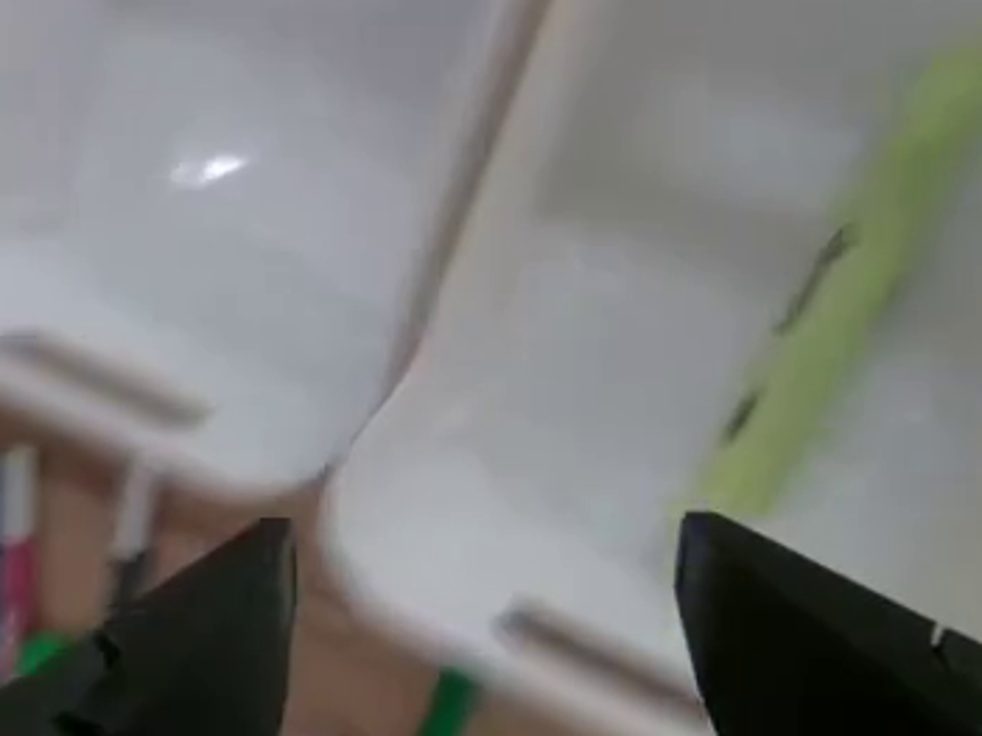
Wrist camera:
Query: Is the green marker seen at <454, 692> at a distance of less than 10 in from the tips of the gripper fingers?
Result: Yep
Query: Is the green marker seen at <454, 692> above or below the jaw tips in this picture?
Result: Below
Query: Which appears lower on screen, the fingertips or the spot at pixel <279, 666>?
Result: The spot at pixel <279, 666>
